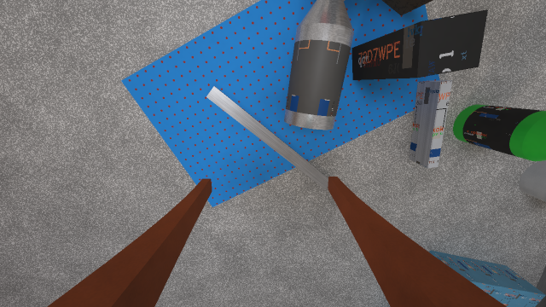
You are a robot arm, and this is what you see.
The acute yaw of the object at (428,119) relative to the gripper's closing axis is 84 deg.
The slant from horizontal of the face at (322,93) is 2 deg.
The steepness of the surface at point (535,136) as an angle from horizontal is 59 deg.
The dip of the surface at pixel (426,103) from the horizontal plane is 90 deg.
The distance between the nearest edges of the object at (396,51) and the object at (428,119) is 0.042 m.
